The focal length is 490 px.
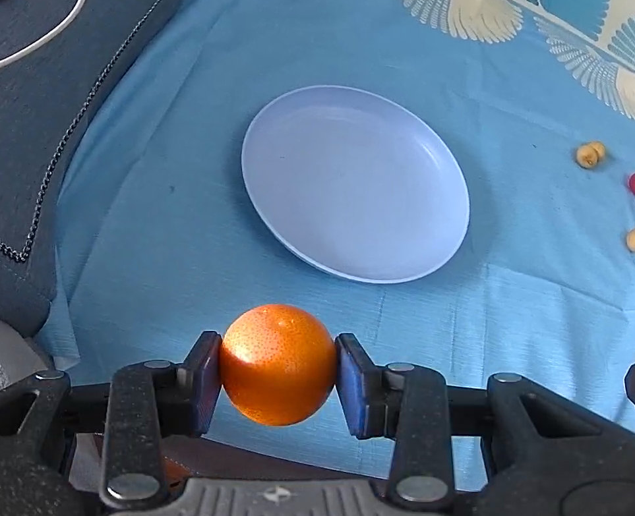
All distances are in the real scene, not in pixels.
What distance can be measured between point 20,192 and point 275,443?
0.738 ft

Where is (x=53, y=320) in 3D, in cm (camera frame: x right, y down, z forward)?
(-17.0, 4.3, 28.4)

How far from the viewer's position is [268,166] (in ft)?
1.240

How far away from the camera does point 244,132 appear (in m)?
0.402

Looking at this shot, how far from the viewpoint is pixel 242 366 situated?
0.127m

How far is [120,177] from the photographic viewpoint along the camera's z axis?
353mm

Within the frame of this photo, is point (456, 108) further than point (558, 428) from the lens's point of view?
Yes

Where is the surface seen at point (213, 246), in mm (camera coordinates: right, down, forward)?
(-74, -8, 348)

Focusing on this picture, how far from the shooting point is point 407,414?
8.5 cm

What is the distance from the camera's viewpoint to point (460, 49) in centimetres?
53.6

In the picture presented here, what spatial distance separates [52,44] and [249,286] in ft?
0.697

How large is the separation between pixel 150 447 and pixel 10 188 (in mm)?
243

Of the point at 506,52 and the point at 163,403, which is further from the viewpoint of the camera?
the point at 506,52

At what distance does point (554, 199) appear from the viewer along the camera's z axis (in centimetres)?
46.5

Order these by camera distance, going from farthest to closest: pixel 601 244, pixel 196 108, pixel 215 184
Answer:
1. pixel 601 244
2. pixel 196 108
3. pixel 215 184

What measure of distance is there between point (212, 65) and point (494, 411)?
423mm

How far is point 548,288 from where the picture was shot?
0.406 m
